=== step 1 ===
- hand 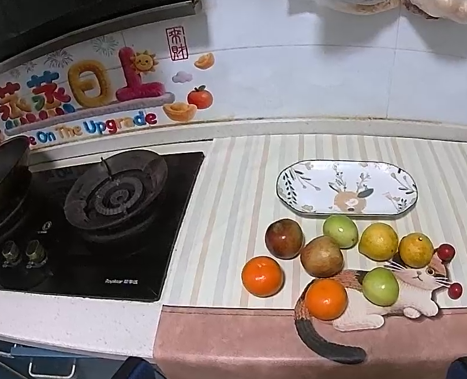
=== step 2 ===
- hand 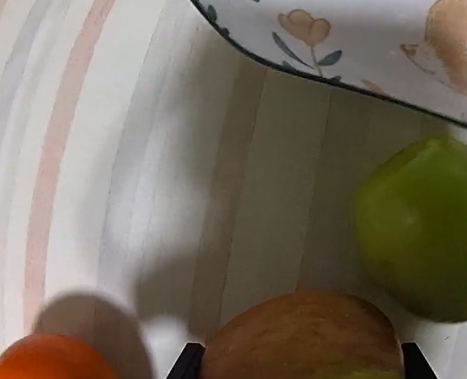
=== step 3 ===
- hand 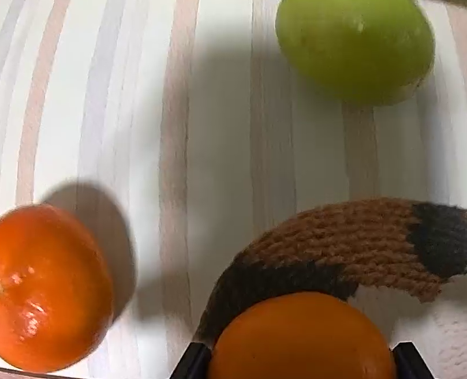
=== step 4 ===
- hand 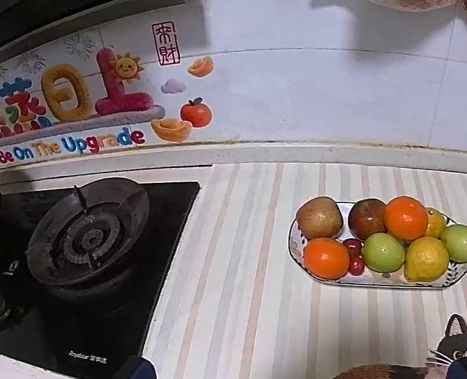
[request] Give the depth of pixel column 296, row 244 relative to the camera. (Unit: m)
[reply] 0.512 meters
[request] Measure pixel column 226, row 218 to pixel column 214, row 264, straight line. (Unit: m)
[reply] 0.098 meters
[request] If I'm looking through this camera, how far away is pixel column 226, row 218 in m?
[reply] 0.609 meters
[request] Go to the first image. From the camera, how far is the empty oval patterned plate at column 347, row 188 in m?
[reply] 0.694 meters
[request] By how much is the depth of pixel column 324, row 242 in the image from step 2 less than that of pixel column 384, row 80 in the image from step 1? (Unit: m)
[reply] 0.609 meters
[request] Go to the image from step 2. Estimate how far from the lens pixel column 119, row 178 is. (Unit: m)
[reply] 0.141 meters
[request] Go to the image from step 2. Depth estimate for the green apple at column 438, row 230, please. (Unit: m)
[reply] 0.080 meters
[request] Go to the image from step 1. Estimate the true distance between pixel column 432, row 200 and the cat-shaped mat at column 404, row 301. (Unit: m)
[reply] 0.258 meters
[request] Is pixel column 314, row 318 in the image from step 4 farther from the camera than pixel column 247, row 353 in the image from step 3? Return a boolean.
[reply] true
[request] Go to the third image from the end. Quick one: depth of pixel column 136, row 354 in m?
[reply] 0.133 meters
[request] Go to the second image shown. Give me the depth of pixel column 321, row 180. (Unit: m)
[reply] 0.133 meters
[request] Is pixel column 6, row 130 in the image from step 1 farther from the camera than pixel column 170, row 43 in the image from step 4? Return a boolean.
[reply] true
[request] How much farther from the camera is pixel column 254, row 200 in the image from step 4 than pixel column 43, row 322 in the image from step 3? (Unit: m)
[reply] 0.533 meters
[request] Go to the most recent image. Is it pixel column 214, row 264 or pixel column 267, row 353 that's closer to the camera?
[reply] pixel column 267, row 353
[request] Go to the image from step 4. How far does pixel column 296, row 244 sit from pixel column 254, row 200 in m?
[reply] 0.148 meters
